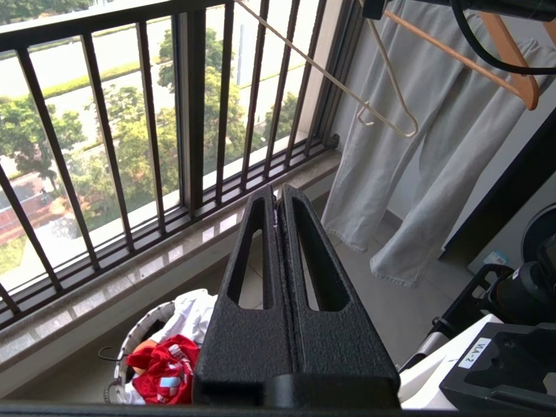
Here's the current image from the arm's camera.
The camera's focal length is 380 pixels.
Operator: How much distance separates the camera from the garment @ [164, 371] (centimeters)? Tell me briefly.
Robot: The camera sees the garment @ [164, 371] at a depth of 95.0 centimeters.
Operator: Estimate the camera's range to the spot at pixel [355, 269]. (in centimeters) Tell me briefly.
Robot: In this image, the depth of the spot at pixel [355, 269] is roughly 181.8 centimeters.
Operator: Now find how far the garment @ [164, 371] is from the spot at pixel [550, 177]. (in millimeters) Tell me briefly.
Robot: From the spot at pixel [550, 177] to the garment @ [164, 371] it is 1476 millimeters.
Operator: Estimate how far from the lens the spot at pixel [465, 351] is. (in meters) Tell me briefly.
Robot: The range from the camera to the spot at pixel [465, 351] is 0.342 meters.
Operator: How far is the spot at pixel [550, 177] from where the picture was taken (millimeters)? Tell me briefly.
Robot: Relative to the camera, the spot at pixel [550, 177] sits at a depth of 1450 millimeters.
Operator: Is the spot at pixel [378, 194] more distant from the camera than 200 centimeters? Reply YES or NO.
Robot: NO
